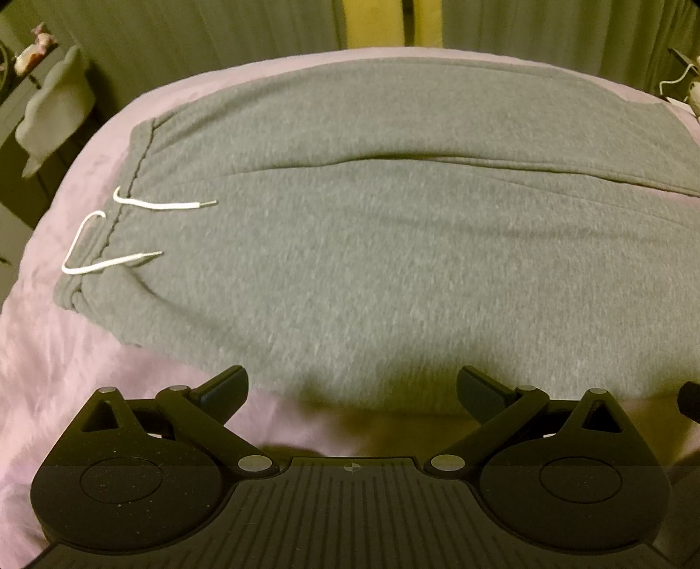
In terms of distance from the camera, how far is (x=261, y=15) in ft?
2.876

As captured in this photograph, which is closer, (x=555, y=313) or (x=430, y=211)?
(x=555, y=313)

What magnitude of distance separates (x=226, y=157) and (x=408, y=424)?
1.013ft

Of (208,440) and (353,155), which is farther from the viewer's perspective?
(353,155)

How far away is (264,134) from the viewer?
323 millimetres

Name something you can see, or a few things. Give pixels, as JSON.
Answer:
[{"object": "grey cushion", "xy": [57, 109]}, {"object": "pink bed cover", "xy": [64, 364]}]

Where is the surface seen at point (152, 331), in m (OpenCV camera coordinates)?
(-0.169, 0.035, 0.237)

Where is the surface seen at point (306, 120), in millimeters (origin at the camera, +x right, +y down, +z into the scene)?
(-52, -187, 326)

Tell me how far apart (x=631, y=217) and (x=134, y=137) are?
24.14 inches

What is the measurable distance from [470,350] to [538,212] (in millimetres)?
145

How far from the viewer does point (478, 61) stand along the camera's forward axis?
0.371m

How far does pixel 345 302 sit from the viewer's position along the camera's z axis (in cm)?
24.4

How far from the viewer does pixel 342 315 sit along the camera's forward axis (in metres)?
0.240

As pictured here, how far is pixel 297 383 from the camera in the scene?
8.82 inches

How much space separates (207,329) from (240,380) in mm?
136

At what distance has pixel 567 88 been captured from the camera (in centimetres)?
32.2

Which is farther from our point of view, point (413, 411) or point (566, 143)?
point (566, 143)

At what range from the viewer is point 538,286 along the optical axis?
23.2cm
